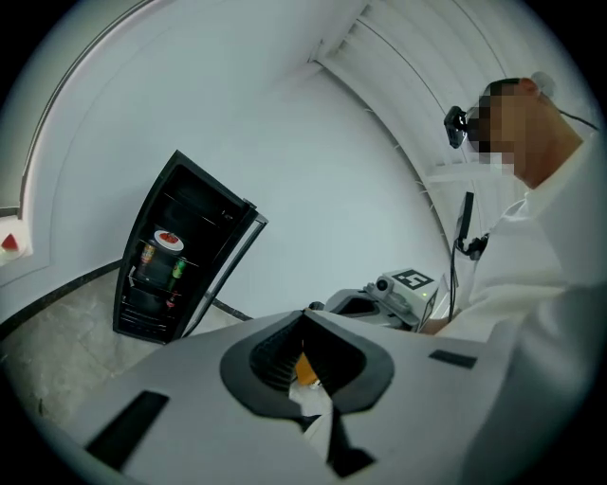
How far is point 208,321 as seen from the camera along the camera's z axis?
0.980 metres

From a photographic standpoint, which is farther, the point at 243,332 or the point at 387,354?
the point at 243,332

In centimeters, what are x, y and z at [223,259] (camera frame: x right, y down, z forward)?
(-37.5, 7.7, 60.0)

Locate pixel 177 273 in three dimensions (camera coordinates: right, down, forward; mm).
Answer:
(-723, 176, 644)

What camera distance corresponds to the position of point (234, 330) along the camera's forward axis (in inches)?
2.88

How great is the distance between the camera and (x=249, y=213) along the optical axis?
59.6cm

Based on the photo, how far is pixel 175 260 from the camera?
639 millimetres

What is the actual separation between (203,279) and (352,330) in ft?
2.359

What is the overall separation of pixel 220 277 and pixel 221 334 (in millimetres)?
1081

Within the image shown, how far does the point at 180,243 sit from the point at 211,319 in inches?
30.70

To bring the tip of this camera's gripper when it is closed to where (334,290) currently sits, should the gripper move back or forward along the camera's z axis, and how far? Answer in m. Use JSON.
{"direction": "forward", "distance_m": 1.349}

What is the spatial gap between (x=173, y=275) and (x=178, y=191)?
494 millimetres

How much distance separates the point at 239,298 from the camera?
1.241 metres

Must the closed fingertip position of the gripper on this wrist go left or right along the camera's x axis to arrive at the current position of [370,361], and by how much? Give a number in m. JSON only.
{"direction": "right", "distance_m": 0.021}

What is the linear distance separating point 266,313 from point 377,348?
1511mm

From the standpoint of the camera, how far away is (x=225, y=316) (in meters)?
1.166

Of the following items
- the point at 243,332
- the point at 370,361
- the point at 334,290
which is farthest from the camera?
the point at 334,290

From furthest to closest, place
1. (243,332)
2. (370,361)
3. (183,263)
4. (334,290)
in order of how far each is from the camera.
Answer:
(334,290) → (183,263) → (243,332) → (370,361)

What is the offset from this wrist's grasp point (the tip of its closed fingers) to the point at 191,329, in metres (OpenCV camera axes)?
(-0.839, 0.580, 0.670)

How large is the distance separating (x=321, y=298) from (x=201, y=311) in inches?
44.27

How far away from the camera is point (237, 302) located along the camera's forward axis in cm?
124.5

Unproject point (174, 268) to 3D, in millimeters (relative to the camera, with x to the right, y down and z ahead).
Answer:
(-742, 149, 641)

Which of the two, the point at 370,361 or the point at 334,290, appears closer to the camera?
the point at 370,361

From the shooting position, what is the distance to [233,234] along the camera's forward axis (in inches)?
23.51

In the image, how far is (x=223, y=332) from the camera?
0.227 ft

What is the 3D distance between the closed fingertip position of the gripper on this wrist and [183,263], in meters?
0.872

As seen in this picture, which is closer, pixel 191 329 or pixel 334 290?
pixel 191 329
